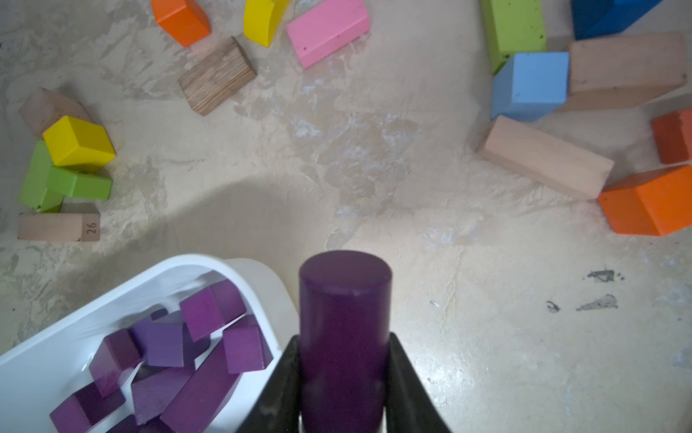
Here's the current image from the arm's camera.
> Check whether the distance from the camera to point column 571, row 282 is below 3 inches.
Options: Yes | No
No
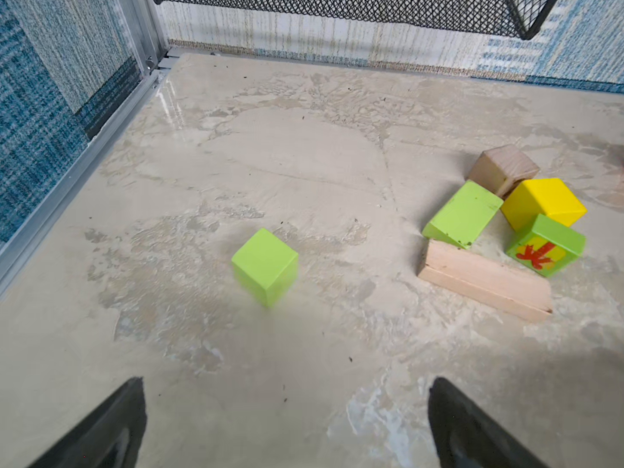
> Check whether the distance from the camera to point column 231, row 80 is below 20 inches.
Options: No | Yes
Yes
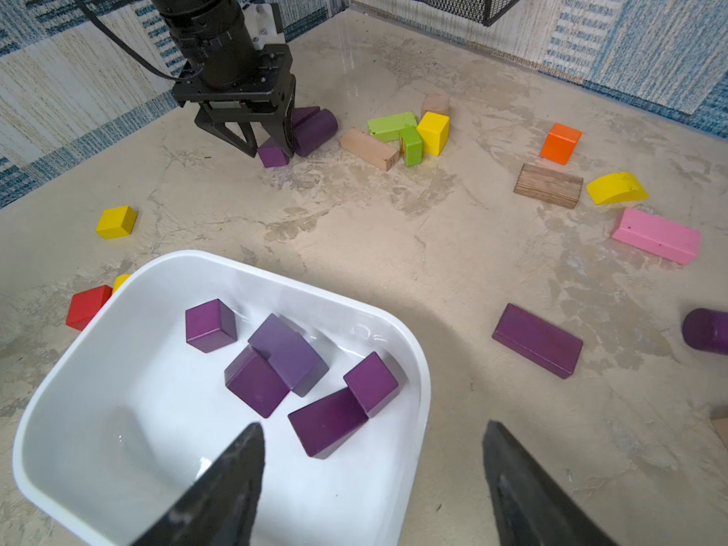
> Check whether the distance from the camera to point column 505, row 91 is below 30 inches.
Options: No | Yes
Yes
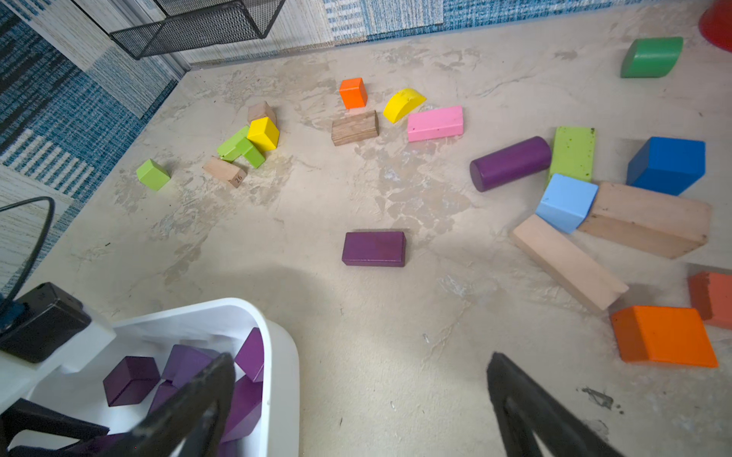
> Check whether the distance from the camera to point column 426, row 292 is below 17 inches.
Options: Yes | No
Yes
